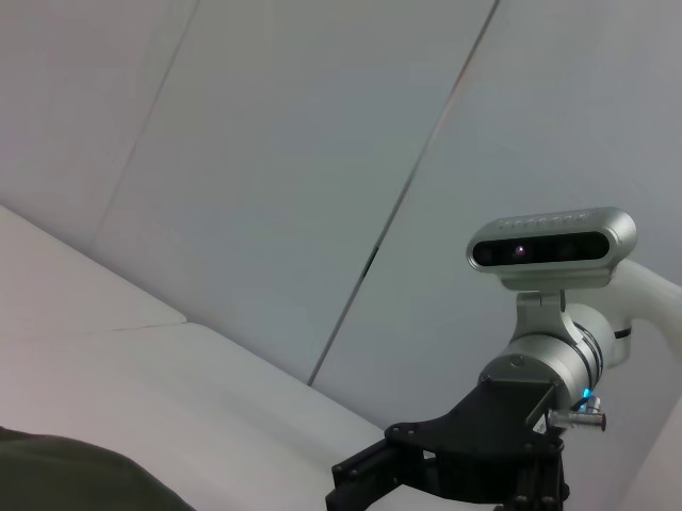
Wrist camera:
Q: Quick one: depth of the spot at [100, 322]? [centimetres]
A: Approximately 72.8 centimetres.
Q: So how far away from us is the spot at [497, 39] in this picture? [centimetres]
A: 82.2 centimetres.
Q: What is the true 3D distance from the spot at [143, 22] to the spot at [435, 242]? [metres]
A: It comes to 0.531 metres.
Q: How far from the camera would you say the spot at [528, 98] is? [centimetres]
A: About 81.2 centimetres.
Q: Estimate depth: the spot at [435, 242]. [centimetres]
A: 84.0 centimetres from the camera.
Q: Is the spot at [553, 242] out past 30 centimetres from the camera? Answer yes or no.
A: yes
